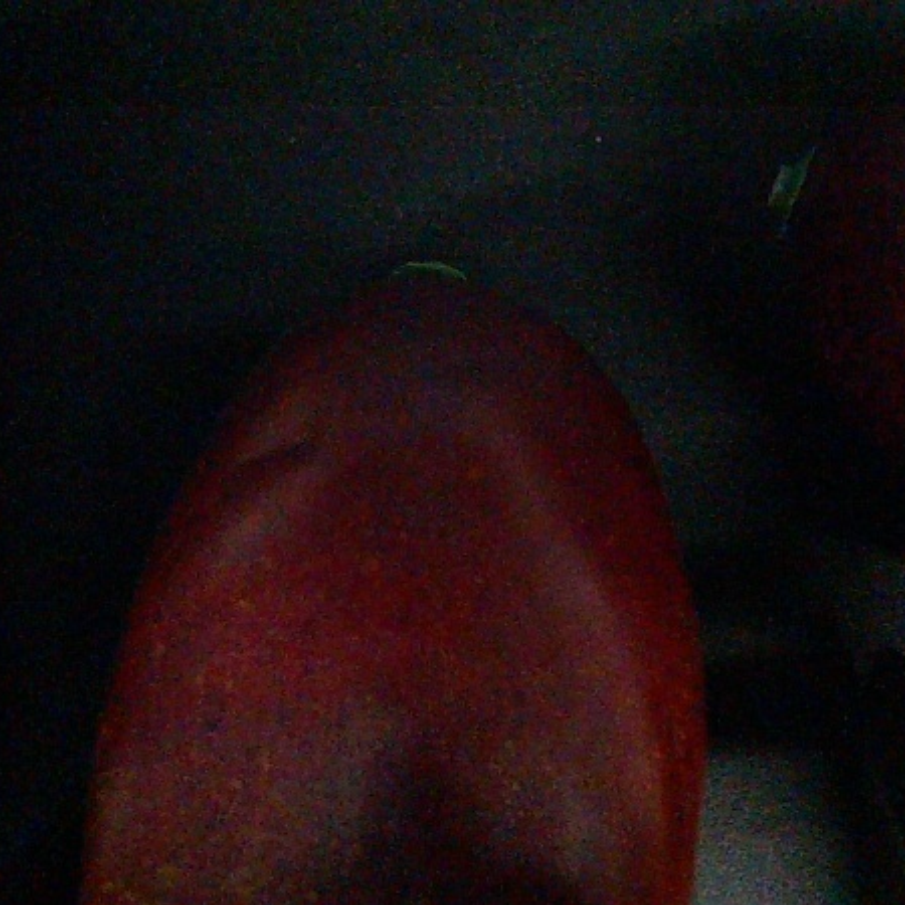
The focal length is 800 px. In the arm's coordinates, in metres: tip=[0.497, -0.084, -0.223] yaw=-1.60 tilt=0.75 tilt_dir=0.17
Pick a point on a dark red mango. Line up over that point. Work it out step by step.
Dark red mango: pixel (395, 644)
Where the gripper would land: (516, 671)
Offset right in the image ≈ -0.005 m
Offset up in the image ≈ 0.002 m
Image right, in the arm's axes = (cos(yaw), sin(yaw)) = (cos(-1.60), sin(-1.60)) = (-0.029, -1.000)
Image up, in the arm's axes = (-sin(yaw), cos(yaw)) = (1.000, -0.029)
Move = offset right * image right + offset up * image up = -0.005 * (-0.029, -1.000) + 0.002 * (1.000, -0.029) = (0.002, 0.005) m
Target = tip + move = (0.497, -0.084) + (0.002, 0.005) = (0.499, -0.079) m
Length of the move = sqrt(0.002^2 + 0.005^2) = 0.005 m
Already lined up (within 0.02 m)? 0.005 < 0.02, so yes
